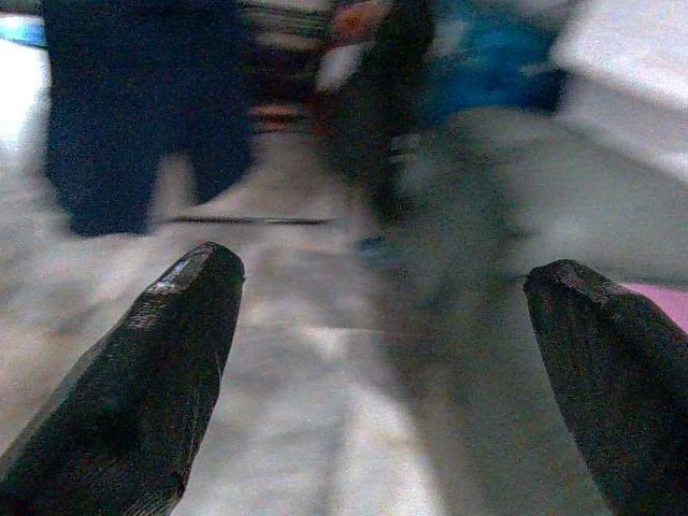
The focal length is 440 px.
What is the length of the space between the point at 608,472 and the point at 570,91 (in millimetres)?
941

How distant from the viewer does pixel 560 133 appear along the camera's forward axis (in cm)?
88.3

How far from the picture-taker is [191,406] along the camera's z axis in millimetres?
73

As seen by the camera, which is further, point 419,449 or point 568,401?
point 419,449

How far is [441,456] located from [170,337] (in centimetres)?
92.8

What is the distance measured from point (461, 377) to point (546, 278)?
72.8cm

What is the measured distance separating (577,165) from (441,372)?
1.548 ft

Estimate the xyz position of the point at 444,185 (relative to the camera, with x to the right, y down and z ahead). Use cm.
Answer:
(20.3, -13.7, 87.0)

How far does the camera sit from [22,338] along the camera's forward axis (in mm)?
886

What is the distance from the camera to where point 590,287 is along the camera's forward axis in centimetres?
8.1

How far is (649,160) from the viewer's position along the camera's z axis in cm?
82.1

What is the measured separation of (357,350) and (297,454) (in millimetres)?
285

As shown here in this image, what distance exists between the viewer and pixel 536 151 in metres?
0.804

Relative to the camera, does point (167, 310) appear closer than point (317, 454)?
Yes

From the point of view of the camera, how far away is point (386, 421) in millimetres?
904

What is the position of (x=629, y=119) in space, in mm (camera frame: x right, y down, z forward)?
(532, -249, 800)

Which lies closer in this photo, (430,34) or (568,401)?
(568,401)

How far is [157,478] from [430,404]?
0.958m

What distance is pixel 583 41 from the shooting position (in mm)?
792

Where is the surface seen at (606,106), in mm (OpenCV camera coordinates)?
(496, -277, 811)

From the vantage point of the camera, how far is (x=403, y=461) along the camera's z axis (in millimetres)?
851
